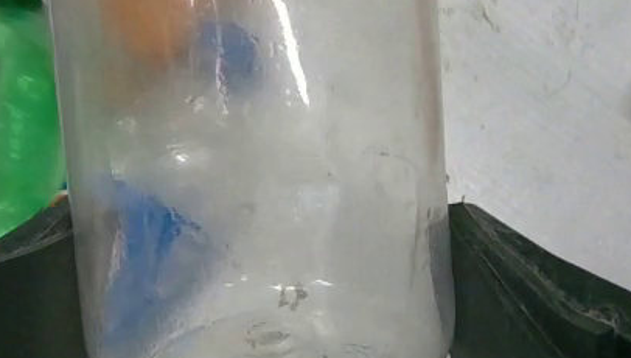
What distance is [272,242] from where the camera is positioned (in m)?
0.10

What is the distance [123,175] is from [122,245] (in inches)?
0.43

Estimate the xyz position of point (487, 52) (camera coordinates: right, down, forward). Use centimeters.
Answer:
(8.3, -6.2, 32.7)

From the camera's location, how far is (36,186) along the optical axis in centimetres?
30.7

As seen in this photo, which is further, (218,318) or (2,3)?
(2,3)

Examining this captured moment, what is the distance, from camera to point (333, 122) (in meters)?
0.10

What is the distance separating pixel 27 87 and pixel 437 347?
25.9 centimetres

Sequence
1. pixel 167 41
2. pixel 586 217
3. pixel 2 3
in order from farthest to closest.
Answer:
pixel 2 3 → pixel 586 217 → pixel 167 41

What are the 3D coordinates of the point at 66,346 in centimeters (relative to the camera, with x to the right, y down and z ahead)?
(-4.3, 2.9, 11.6)

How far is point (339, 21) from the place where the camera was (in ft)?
0.34

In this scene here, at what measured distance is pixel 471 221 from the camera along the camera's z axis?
130 millimetres

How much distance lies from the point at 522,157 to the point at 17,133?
0.762 feet

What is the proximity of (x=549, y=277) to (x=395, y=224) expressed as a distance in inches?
0.95

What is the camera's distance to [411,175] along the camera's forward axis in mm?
111

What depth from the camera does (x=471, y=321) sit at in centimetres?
12.6

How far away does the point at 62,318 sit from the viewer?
0.371 feet

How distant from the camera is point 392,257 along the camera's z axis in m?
0.11

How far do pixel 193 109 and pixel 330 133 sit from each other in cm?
2.1

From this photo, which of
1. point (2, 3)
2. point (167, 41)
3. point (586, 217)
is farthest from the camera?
point (2, 3)

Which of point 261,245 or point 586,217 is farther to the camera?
point 586,217

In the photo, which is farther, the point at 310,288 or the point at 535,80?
the point at 535,80

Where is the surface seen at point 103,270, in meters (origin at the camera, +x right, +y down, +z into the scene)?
(-0.033, 0.014, 0.106)

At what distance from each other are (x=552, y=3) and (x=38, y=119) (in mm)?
255
